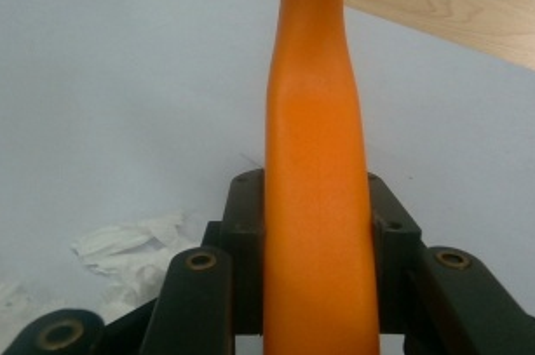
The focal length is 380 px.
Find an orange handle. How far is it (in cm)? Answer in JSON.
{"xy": [319, 331], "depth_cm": 7.1}
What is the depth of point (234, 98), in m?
0.212
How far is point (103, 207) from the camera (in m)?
0.181
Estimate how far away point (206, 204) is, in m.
0.179
